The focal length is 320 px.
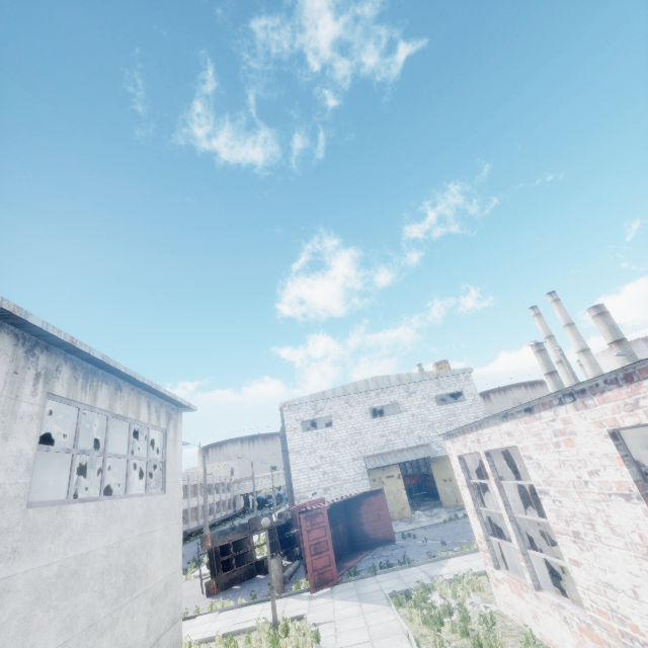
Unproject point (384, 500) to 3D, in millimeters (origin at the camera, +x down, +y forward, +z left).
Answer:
(11392, 20891, -3884)

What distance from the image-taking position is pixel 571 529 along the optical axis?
620 centimetres

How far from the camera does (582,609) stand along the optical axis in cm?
645

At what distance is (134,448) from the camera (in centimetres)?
1246

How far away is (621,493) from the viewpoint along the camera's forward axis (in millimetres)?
5031

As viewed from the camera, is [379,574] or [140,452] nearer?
[140,452]

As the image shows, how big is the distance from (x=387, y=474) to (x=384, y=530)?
7.19 meters

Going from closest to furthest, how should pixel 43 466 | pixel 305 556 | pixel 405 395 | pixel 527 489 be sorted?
pixel 527 489, pixel 43 466, pixel 305 556, pixel 405 395

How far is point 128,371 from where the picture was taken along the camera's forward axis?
29.3ft

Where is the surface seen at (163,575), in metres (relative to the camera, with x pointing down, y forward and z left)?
(7.58, 9.77, 4.84)

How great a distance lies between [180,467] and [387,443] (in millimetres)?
20835

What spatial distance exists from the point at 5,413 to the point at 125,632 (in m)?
6.16

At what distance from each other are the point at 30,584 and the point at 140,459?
13.7 feet

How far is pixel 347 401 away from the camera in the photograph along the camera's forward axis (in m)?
30.7

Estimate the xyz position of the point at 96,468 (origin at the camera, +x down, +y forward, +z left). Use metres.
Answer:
(5.41, 12.15, 8.52)

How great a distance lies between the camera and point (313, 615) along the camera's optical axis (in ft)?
38.5

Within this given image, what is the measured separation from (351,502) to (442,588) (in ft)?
36.1

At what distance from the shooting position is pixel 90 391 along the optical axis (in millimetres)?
7875

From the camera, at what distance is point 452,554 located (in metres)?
15.2

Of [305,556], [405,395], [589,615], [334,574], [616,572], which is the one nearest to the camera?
[616,572]

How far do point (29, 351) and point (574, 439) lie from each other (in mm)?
10310

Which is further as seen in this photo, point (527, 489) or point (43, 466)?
point (43, 466)

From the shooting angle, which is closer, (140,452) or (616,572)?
(616,572)
